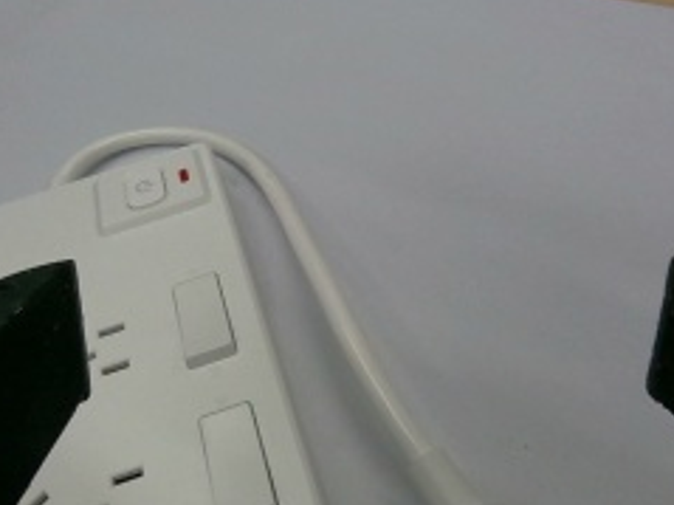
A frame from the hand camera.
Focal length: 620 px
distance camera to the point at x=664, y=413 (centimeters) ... 16.7
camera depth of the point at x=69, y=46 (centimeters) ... 31.8
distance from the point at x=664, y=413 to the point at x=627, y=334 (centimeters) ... 2.4
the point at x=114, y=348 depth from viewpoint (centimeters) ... 16.8
